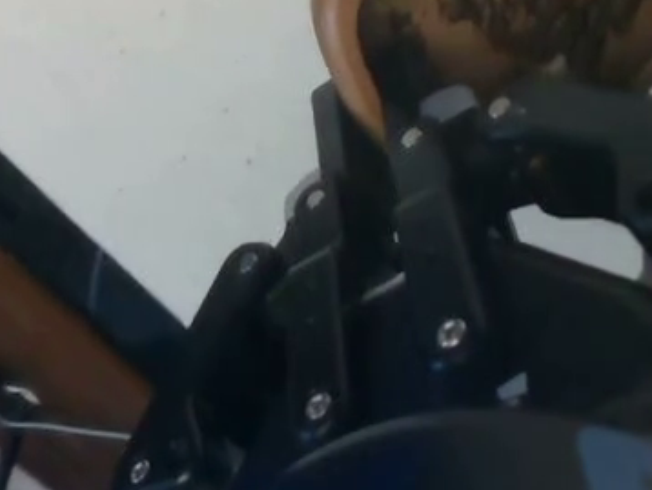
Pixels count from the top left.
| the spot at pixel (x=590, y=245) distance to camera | 52.9 cm |
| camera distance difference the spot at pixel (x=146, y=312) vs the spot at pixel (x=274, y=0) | 36.4 cm |
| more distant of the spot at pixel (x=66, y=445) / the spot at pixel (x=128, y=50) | the spot at pixel (x=66, y=445) |
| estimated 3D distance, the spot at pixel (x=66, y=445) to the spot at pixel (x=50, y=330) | 23.6 cm |
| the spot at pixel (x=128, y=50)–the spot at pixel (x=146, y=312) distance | 33.6 cm |
